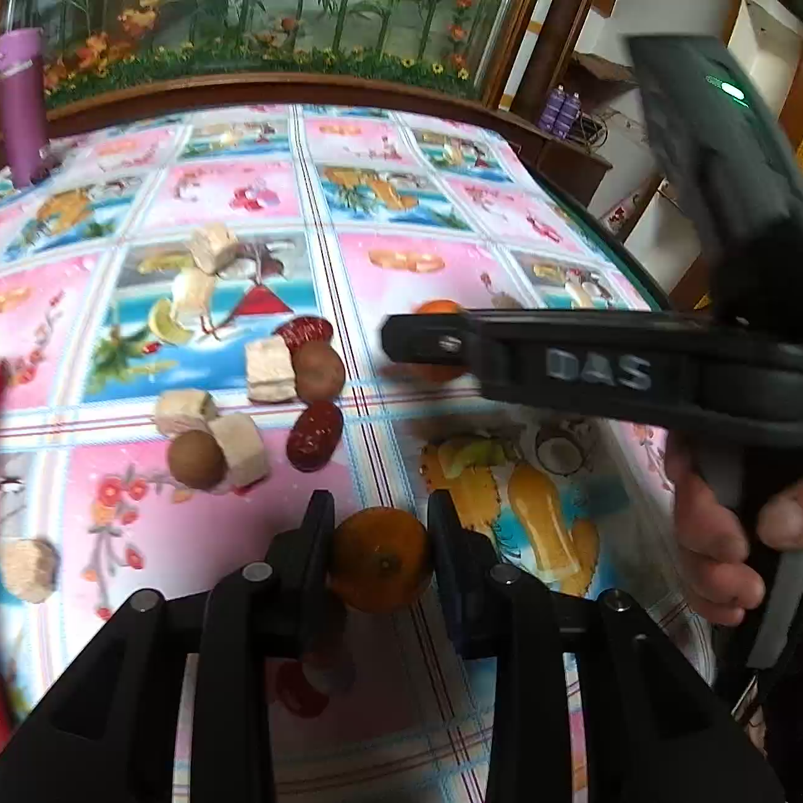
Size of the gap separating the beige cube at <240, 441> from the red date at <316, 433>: 1cm
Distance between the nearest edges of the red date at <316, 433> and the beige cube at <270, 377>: 1cm
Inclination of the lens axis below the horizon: 52°
